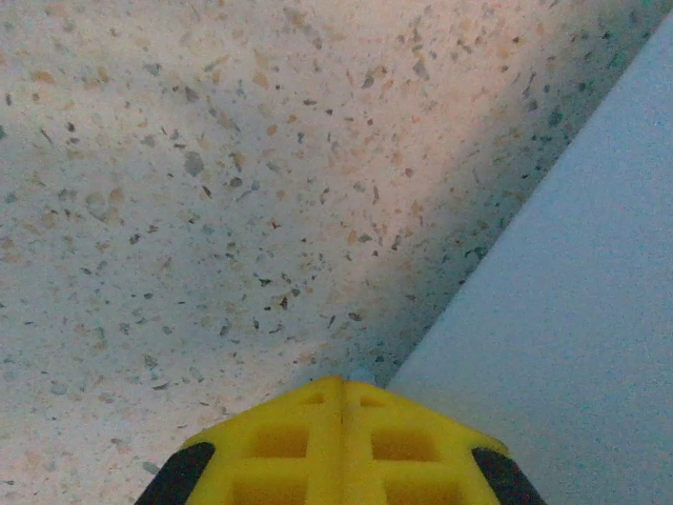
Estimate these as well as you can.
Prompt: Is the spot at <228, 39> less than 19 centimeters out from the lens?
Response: yes

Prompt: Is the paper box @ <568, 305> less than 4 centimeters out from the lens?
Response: no

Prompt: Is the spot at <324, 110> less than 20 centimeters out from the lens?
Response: yes

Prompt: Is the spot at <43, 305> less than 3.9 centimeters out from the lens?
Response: no

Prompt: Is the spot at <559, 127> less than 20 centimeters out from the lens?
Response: yes

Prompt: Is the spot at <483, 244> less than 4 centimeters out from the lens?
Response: no

